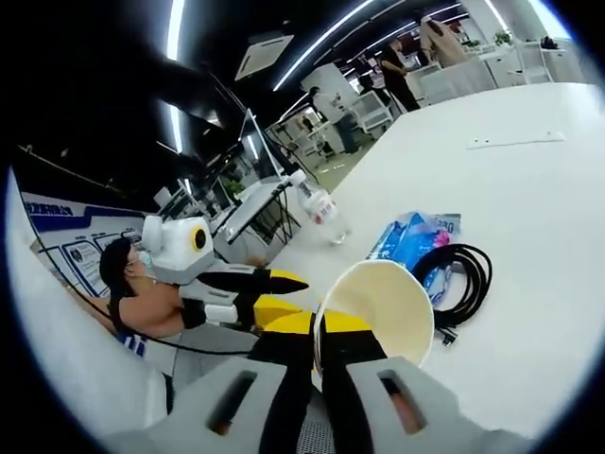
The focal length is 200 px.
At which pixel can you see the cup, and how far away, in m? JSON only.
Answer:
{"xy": [378, 307], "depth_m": 0.120}

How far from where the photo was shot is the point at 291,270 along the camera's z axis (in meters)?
0.479

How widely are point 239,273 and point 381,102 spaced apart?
10.012 feet

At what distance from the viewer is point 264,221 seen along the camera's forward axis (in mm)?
1943

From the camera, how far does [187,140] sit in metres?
3.633

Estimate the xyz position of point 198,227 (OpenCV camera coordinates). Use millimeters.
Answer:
(-127, 7, 198)

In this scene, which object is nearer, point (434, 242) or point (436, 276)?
point (436, 276)

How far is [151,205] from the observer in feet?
12.541

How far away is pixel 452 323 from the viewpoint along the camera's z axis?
0.156 m

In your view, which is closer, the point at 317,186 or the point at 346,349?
the point at 346,349

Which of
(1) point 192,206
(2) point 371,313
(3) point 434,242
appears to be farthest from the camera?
(1) point 192,206

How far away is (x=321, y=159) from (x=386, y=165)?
14.022 feet

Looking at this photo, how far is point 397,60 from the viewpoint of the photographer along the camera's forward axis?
6.245 feet

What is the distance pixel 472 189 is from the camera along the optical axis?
0.281 meters

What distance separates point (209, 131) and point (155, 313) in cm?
519.3

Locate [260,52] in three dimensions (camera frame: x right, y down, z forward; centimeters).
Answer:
(-88.7, -292.1, 245.5)

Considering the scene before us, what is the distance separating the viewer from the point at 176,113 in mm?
2624

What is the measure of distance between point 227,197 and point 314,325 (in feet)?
4.864
